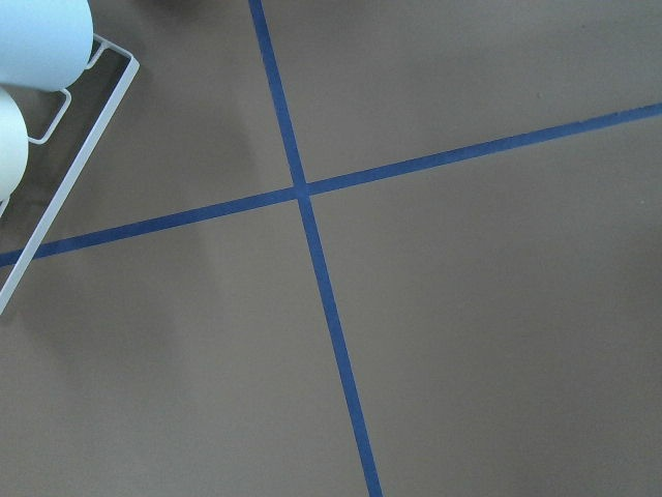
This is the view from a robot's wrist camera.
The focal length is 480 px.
(1) What's the camera depth reading for point (91, 366) (m)? Round it.
Solution: 0.37 m
(2) If you measured straight from point (533, 391) to point (420, 34) with a ruler, what would you get (m)? Round it.
Solution: 0.31 m
(3) Estimate the camera's range to point (595, 269). In m, please. Round it.
Solution: 0.40 m
(4) How far is point (445, 192) from point (321, 321) (m)? Round it.
Solution: 0.15 m
(5) How far is point (533, 391) from where the picture was taken (m)? Round it.
Solution: 0.39 m
(6) Depth of point (200, 408) from the viewer (m)? Round it.
Solution: 0.37 m
(7) Estimate the camera's range to point (420, 34). In m, please. Round it.
Solution: 0.40 m
(8) How far off is point (445, 192) from whoever took this picture (m)? Round it.
Solution: 0.39 m
